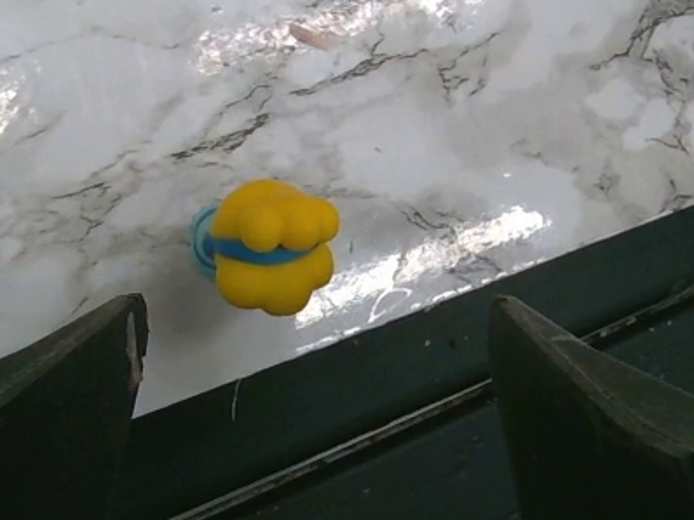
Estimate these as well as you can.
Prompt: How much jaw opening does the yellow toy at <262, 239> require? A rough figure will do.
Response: 0.03m.

